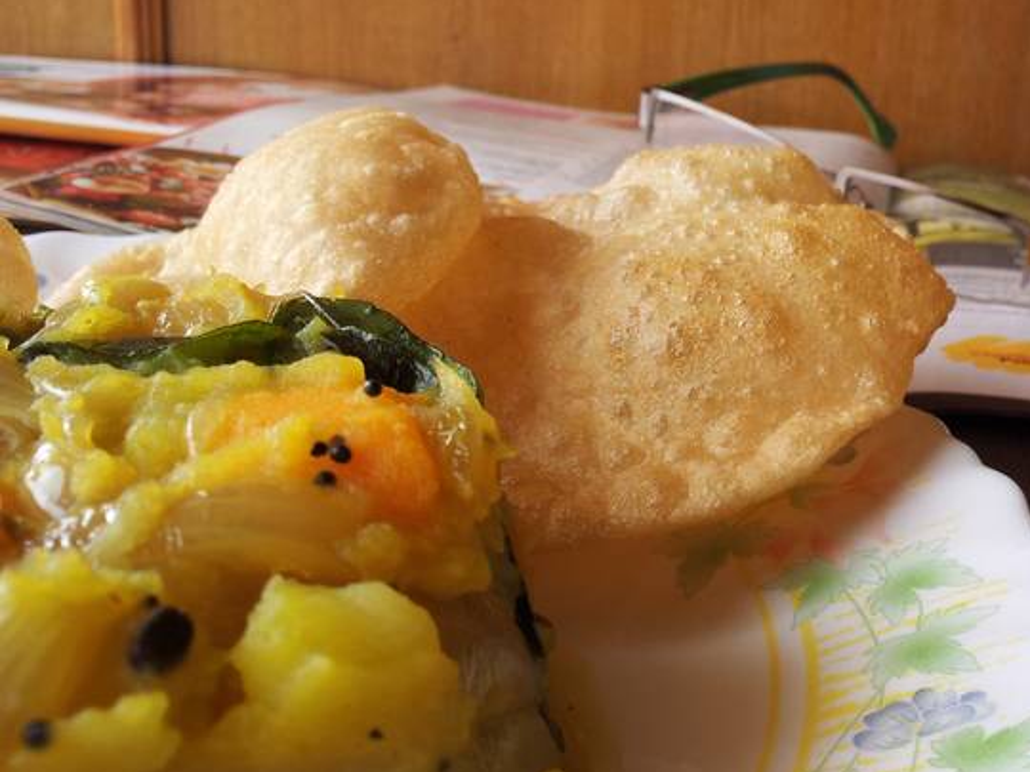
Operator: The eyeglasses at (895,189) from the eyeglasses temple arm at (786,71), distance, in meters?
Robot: 0.060 meters
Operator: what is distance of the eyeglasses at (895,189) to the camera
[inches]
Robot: 21.1 inches
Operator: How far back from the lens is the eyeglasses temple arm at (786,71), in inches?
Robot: 22.6 inches
